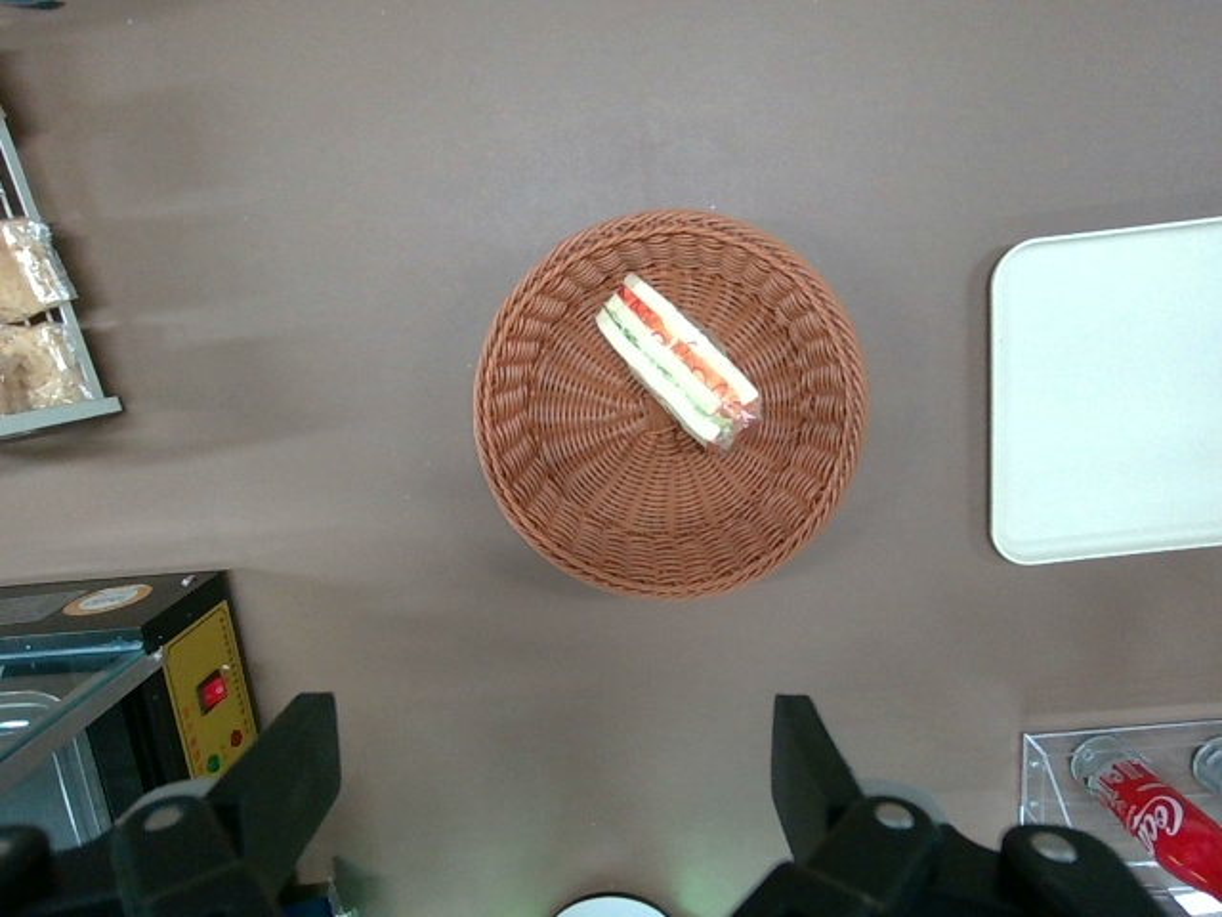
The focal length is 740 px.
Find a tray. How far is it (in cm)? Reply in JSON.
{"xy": [1108, 390], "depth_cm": 59.2}
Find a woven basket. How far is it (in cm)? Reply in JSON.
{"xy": [611, 507], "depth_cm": 61.5}
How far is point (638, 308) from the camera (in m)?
0.530
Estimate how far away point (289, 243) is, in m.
0.584
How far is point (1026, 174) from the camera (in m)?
0.558
